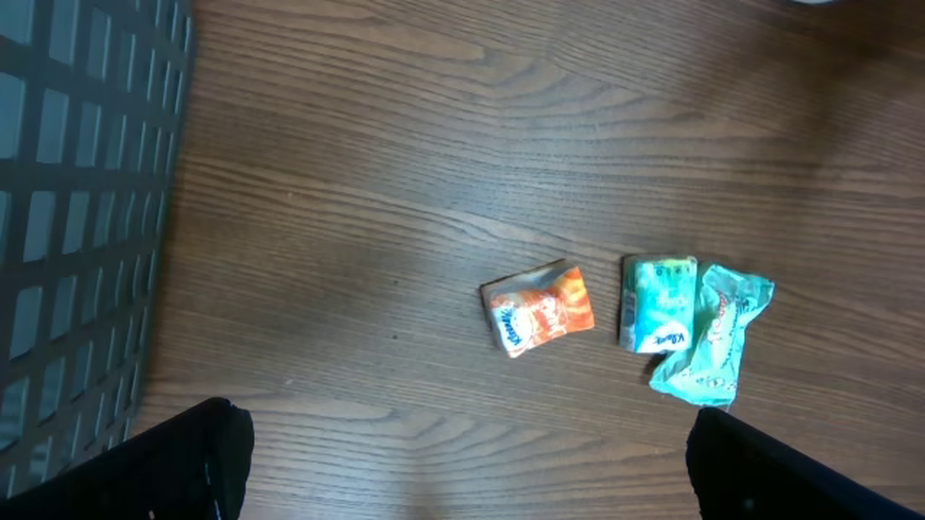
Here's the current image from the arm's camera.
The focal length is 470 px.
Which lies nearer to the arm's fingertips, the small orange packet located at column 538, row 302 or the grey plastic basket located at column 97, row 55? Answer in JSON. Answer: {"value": "grey plastic basket"}
